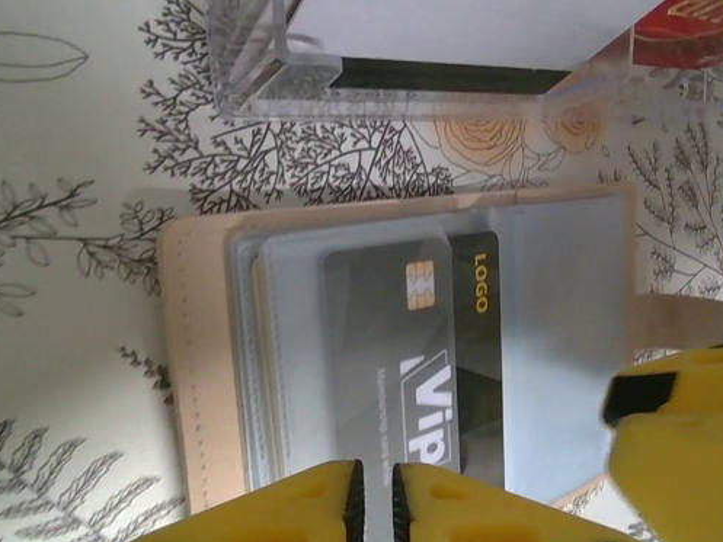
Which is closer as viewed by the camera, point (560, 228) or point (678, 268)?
point (560, 228)

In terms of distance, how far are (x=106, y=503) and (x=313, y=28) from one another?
0.326 feet

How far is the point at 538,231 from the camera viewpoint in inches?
6.44

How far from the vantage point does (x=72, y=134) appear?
104 mm

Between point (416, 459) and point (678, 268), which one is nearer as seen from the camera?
point (416, 459)

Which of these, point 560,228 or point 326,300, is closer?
point 326,300

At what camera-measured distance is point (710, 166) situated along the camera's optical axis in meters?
0.230

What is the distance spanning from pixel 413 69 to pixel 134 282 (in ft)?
0.238

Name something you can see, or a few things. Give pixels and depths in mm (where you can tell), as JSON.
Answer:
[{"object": "black credit card", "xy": [429, 352], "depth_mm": 142}, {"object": "tan card holder", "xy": [197, 368], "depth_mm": 117}, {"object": "clear plastic tray", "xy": [264, 69]}]

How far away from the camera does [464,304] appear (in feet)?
0.484

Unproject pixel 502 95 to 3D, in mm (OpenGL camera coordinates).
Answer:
(37, 46, -147)

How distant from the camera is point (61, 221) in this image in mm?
104

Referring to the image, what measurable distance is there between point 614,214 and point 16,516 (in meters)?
0.183

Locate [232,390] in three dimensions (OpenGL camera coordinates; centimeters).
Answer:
(-2.7, -2.5, -11.9)

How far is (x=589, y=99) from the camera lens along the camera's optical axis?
0.183 m

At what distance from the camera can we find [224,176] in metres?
0.120

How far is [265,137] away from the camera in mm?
124
